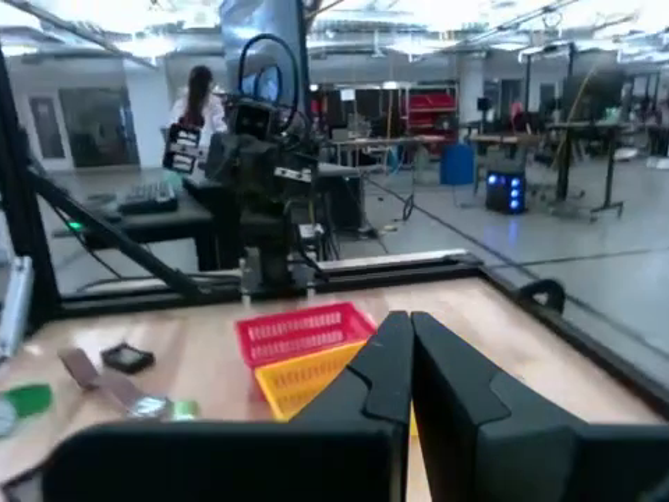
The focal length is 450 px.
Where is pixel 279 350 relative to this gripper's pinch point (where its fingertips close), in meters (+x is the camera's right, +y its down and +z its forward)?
(-0.087, 0.107, 0.468)

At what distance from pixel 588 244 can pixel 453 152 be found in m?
2.41

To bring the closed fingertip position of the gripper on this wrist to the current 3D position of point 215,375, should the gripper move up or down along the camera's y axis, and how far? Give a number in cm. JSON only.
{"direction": "down", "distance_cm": 13.1}

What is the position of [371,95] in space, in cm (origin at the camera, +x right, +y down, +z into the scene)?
(42.7, -176.8, 513.3)

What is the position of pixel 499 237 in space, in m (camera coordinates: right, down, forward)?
(1.529, -0.122, 4.081)

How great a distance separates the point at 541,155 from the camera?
18.234 feet

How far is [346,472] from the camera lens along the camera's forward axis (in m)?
0.04

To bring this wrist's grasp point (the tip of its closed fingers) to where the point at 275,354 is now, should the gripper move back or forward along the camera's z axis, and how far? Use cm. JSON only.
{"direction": "forward", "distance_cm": 46.6}

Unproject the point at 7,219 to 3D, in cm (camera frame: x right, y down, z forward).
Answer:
(-47.6, -4.6, 69.1)

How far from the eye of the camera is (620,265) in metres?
3.26

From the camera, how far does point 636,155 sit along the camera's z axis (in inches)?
233.11

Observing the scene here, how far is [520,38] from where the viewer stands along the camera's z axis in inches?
200.05

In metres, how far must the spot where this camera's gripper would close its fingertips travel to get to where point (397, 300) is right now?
0.64

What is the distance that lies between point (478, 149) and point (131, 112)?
398.4 centimetres

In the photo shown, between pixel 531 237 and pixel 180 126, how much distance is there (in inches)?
157.62

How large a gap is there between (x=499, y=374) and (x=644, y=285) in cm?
350.9

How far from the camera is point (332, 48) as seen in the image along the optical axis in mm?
4982

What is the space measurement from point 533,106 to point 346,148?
224.2 cm

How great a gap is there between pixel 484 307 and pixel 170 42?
472.9 cm

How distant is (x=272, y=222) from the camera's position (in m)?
0.74

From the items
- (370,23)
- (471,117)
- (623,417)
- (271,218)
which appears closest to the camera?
(623,417)

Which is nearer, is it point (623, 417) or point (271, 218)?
point (623, 417)

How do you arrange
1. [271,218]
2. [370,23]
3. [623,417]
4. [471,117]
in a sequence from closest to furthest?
1. [623,417]
2. [271,218]
3. [370,23]
4. [471,117]

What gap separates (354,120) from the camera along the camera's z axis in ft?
16.83

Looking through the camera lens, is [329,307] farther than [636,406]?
Yes

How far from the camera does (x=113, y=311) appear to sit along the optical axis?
75.5 cm

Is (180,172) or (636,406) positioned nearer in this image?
(636,406)
